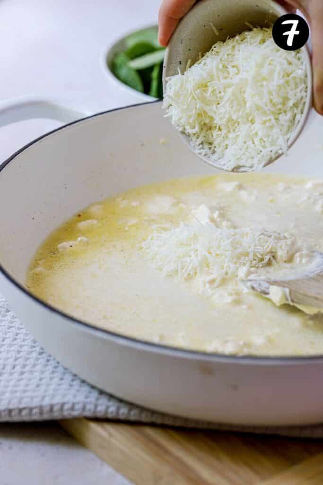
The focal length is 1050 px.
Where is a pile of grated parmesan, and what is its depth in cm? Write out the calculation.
Position in the image: (215, 251)
Endpoints: (147, 253), (294, 251)
Size in pixels = √((294 - 147)² + (253 - 251)²) = 147 px
Physical size ≈ 9.3 cm
Distance = focal length × physical size / size in pixels = 1050 × 9.3 / 147 = 66.4 cm
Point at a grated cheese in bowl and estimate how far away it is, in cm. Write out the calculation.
Position in the image: (240, 100)
Endpoints: (189, 137), (303, 54)
Size in pixels = √((303 - 189)² + (137 - 54)²) = 141 px
Physical size ≈ 9.1 cm
Distance = focal length × physical size / size in pixels = 1050 × 9.1 / 141 = 67.8 cm
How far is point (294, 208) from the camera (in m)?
0.763
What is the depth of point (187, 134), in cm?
71.6
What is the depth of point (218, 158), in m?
0.696
